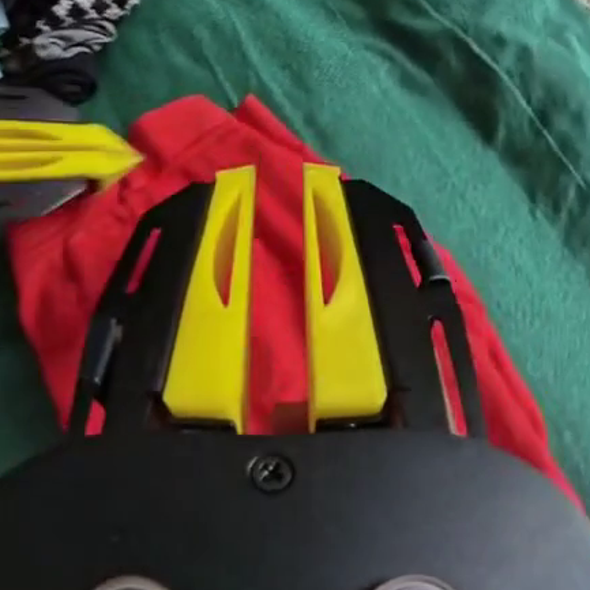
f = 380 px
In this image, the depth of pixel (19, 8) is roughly 211 mm.
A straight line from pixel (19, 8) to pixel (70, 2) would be 64 mm long.
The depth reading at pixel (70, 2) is 256 mm.
